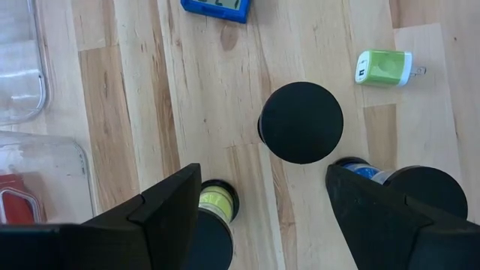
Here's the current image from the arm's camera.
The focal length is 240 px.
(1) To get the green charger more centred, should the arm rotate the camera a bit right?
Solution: Yes
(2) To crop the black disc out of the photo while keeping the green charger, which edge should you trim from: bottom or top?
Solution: Bottom
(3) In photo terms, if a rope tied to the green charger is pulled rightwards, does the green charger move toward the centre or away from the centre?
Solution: Away from the centre
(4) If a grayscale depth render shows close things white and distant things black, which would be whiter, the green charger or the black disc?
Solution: The black disc
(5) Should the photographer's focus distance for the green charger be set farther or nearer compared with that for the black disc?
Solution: Farther
